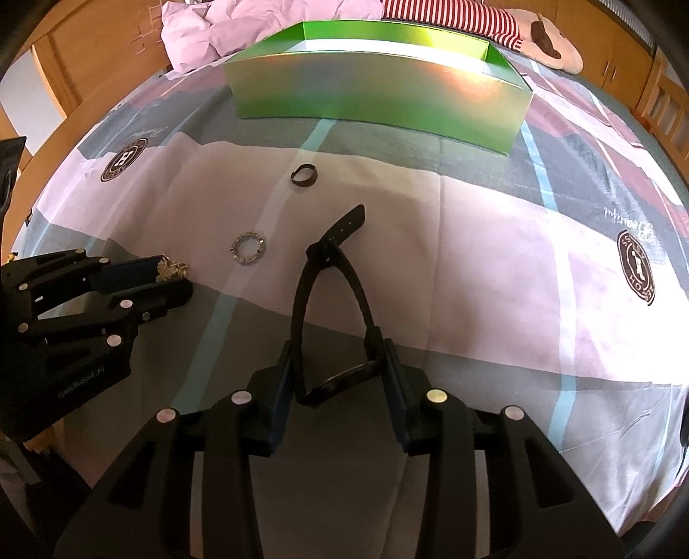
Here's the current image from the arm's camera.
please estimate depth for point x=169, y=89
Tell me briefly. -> Roughly 339 mm from the viewpoint.
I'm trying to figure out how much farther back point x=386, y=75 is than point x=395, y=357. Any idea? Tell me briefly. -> 60 mm.
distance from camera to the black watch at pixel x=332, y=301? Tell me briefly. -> It's roughly 139 mm from the lens.
